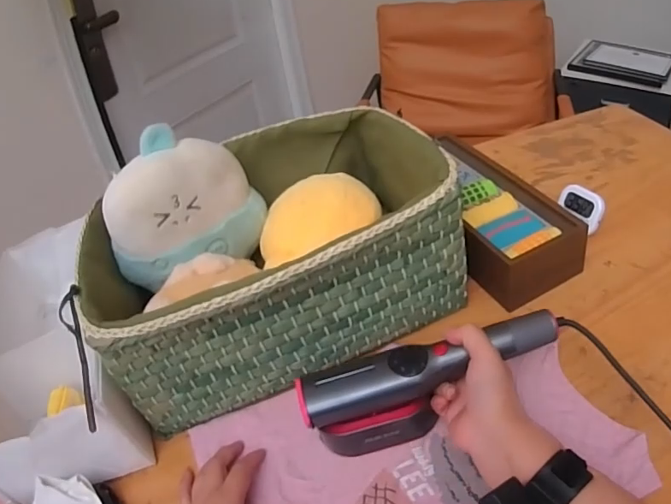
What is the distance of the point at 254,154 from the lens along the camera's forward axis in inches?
27.15

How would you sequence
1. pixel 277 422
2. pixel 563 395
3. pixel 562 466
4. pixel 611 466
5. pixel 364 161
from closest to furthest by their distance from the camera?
1. pixel 562 466
2. pixel 611 466
3. pixel 563 395
4. pixel 277 422
5. pixel 364 161

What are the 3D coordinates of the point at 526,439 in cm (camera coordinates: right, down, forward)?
(14.3, 14.8, 37.1)

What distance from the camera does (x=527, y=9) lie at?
1.468 m

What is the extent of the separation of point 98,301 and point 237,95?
1.492 meters

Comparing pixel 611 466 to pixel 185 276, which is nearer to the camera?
pixel 611 466

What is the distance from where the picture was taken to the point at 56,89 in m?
1.329

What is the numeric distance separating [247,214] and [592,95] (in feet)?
4.260

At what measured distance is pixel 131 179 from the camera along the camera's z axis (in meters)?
0.572

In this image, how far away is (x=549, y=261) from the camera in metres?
0.550

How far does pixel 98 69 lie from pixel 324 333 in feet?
4.330

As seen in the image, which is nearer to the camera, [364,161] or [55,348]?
[55,348]

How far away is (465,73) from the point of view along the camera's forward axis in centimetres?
152.4

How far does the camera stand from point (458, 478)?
43.4 centimetres

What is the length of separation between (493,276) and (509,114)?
1.156m

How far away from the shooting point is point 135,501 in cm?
48.2

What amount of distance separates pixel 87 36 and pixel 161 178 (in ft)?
3.614

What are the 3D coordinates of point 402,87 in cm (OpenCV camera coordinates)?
(20.0, -52.0, 160.4)

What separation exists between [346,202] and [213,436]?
31.0cm

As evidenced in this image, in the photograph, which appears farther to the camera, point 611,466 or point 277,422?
point 277,422

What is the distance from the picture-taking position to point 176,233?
23.24 inches

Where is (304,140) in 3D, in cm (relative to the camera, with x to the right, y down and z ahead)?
(-4.4, -14.8, 69.6)

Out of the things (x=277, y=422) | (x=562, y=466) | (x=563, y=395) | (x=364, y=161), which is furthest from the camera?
(x=364, y=161)
